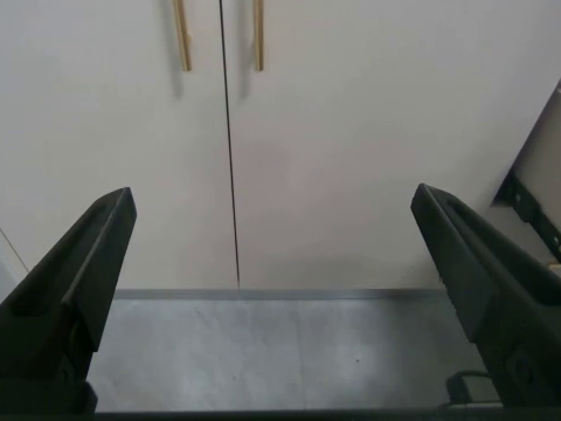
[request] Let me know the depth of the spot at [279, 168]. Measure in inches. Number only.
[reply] 22.9
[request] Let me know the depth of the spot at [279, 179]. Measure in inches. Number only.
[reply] 23.5
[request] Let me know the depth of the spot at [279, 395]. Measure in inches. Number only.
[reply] 29.8
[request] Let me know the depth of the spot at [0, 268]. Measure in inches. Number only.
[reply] 27.0
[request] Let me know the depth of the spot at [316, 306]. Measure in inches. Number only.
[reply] 35.9
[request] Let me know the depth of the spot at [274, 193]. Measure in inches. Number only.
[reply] 24.2
